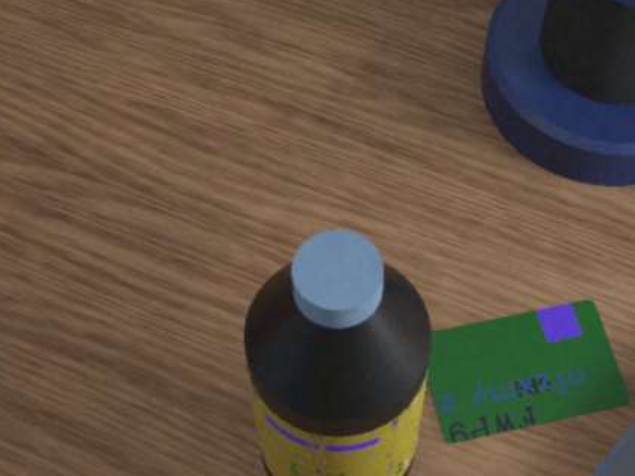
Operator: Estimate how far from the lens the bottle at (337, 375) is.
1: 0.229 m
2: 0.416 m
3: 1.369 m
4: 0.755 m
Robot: 2: 0.416 m
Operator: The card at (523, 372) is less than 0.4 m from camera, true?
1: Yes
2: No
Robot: 2: No
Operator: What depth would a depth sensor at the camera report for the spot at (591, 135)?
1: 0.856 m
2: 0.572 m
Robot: 2: 0.572 m
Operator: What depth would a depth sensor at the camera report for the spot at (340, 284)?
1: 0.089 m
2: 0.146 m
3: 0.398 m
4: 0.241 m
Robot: 3: 0.398 m
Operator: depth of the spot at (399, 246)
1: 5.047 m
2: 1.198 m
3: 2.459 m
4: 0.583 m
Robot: 4: 0.583 m
